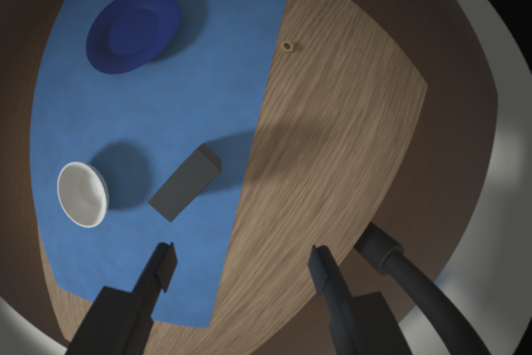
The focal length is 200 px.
(1) I'm aiming for the bowl located at 82,194: left or right from here?
Solution: Left
(2) How much lateral travel brings the tool tip in line with the nut?
Solution: Right by 0.060 metres
(3) How far above or below the gripper's pointing line does the surface at 293,47 sit in the in-hand camera?
Solution: Up by 0.181 metres
(4) Up or down in my own frame, to aim at the box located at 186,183?
Solution: Up
(5) How should I move — left/right, up/down — so the gripper aims at the plate located at 132,31?
Solution: Left by 0.157 metres, up by 0.217 metres
(6) How far is the surface at 209,275 from the end of the gripper fingers?
Solution: 0.237 metres
